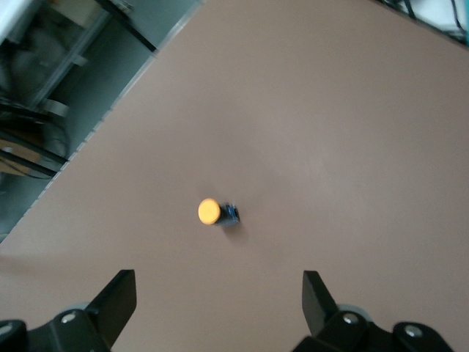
(1) So if I just push forward from here, do I pass within 1cm of the button at pixel 218,213?
a: Yes
b: No
Solution: b
(2) find the forward offset of the button at pixel 218,213 from the fingertips along the tool axis
a: 13.5cm
b: 28.1cm
c: 19.5cm
d: 9.3cm
Solution: b
